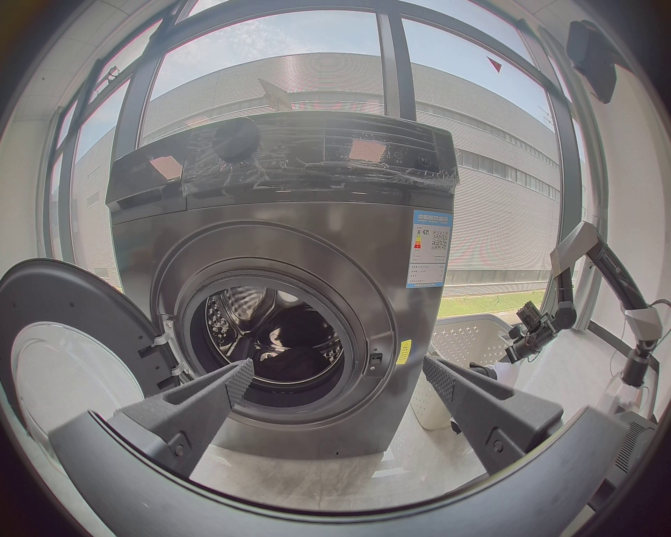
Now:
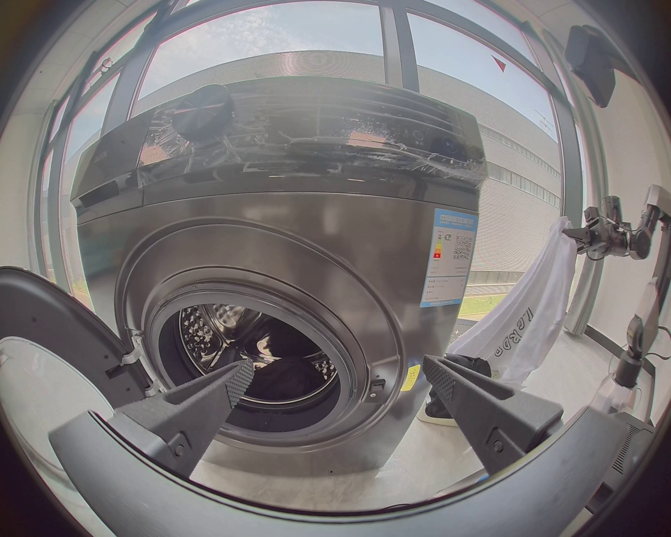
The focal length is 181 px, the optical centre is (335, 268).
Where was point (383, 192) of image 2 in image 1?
[373, 200]
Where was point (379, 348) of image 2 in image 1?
[376, 325]
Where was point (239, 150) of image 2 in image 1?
[267, 171]
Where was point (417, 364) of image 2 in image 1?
[409, 339]
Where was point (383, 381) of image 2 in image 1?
[380, 354]
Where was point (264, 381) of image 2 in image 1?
[276, 367]
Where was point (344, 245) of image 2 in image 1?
[345, 239]
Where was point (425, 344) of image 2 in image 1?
[414, 323]
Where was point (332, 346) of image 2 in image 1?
[338, 321]
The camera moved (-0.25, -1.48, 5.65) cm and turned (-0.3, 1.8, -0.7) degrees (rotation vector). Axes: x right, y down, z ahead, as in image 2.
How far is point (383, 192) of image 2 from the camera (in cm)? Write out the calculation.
Match in image 1: (373, 200)
Lens distortion: small
Corrected for the turn = (373, 200) rotated by (0.3, -1.8, 0.7) degrees = (368, 200)
Disparity in x = 368 - 383 = -15 px
Pixels from centre = 368 - 335 = 33 px
Depth = (focal length × move right - pixels from centre × move ahead) / disparity = (181 × (-0.25) - 33 × 5.65) / (-15) = (-45.25 - 186.45) / (-15) = -231.7 / (-15) = 15.4 cm
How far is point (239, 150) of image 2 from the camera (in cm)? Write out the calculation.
Match in image 1: (267, 171)
Lens distortion: too large to triangulate
Estimated depth ≈ 11.5 cm
